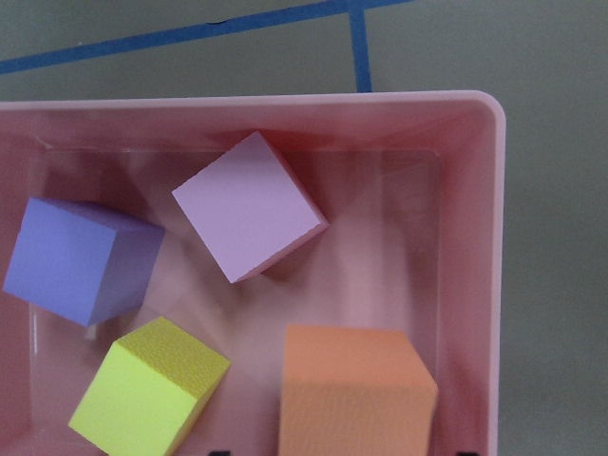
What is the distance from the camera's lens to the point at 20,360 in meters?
0.329

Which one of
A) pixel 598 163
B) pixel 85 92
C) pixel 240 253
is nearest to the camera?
pixel 240 253

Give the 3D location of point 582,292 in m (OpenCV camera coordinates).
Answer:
(0.178, 0.042, 0.280)

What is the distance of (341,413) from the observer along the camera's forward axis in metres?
0.186

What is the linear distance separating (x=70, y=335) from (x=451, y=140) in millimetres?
304

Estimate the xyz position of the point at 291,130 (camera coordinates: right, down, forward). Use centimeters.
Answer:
(-0.8, -5.5, 25.2)

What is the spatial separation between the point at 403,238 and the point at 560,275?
0.334ft

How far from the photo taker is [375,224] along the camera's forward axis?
29.4cm

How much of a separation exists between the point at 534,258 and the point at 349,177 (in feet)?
0.430

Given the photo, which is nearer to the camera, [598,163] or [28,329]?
[598,163]

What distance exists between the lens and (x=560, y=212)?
11.03 inches

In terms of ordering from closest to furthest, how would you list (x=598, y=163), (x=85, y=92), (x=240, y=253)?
(x=240, y=253) < (x=598, y=163) < (x=85, y=92)

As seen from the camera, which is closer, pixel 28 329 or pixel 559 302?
pixel 559 302

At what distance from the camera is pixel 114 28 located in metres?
0.321

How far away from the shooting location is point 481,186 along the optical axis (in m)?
0.209

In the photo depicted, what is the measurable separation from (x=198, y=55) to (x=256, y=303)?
0.181 meters

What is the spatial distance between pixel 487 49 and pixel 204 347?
0.908 feet

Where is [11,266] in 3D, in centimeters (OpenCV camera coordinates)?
(-18.0, 2.5, 26.9)

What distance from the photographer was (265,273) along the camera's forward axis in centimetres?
30.7

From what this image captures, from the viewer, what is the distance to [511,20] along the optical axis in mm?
281

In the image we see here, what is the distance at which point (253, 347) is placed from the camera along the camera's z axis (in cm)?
30.9

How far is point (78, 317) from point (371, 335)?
0.572 feet

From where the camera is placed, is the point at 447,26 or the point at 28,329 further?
the point at 28,329
